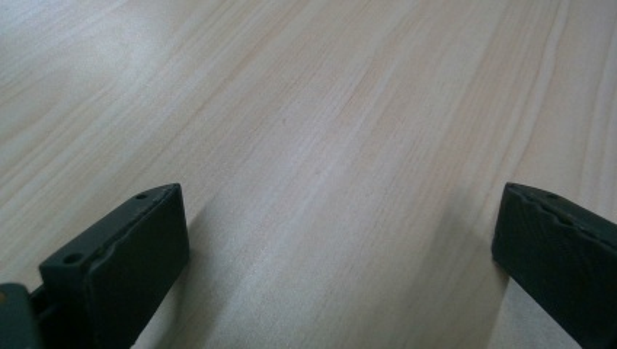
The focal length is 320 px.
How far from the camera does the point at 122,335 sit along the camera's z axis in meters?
0.061

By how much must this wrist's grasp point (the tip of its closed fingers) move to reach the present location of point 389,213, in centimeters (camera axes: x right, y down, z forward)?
(1.7, 0.5, -0.8)

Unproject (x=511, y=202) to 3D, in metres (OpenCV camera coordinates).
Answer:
(0.049, 0.007, 0.076)

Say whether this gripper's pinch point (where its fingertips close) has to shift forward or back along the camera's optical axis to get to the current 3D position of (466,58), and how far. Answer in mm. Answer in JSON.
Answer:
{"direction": "forward", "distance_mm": 23}

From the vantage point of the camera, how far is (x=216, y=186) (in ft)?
0.362

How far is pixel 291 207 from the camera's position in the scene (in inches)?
4.21

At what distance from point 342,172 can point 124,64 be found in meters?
0.105

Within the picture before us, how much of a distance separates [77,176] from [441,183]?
129mm

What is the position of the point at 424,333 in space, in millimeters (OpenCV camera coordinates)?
(33, 45, 90)

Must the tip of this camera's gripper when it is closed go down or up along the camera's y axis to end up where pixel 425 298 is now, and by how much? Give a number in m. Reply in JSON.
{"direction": "down", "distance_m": 0.030}

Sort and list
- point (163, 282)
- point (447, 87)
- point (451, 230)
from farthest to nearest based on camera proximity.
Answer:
1. point (447, 87)
2. point (451, 230)
3. point (163, 282)

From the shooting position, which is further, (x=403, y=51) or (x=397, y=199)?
(x=403, y=51)

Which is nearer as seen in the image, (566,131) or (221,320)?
(221,320)

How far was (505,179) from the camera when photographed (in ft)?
0.365

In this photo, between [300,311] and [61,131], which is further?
[61,131]

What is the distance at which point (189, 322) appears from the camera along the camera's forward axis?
0.091m

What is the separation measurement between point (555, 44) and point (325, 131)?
0.374ft

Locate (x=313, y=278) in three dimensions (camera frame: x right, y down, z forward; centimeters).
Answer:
(0.1, 3.2, 9.7)

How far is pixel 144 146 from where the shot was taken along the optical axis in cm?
11.8

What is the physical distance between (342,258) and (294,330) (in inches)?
1.00

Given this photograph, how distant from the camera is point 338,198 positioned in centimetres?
10.8

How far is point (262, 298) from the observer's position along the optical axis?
0.308ft

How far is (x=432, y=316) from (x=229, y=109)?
101 mm

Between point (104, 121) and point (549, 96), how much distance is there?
0.584 ft

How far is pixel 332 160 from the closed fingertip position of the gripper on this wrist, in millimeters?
13

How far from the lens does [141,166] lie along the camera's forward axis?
0.114 m

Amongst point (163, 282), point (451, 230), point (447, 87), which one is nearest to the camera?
point (163, 282)
